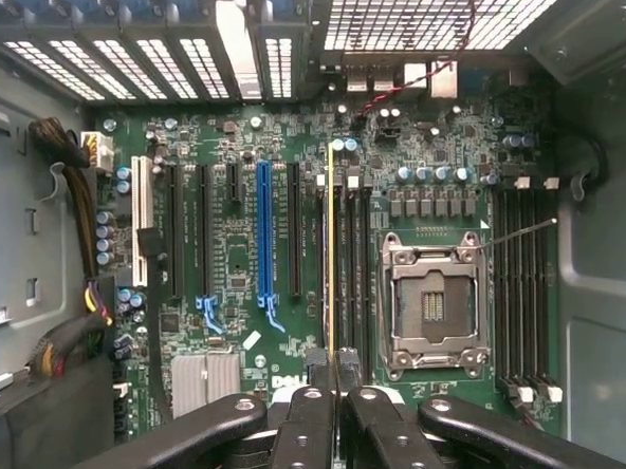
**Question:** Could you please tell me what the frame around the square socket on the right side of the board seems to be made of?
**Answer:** Silvery metal

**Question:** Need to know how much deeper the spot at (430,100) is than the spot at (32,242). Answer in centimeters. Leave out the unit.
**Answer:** 5.0

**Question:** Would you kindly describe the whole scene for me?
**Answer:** The photo looks down into an open computer case holding a large circuit board with expansion slots, memory slots and a square processor socket. Bundles of cables run along the left side, and vented metal panels line the top. A dark gripper reaches in from the bottom edge, with its fingers near the middle of the board.

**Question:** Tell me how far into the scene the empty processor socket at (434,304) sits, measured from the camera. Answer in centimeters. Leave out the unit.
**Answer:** 29.4

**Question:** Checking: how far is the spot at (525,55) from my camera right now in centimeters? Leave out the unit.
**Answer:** 26.6

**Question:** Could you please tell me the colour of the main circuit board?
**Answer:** The main circuit board is green.

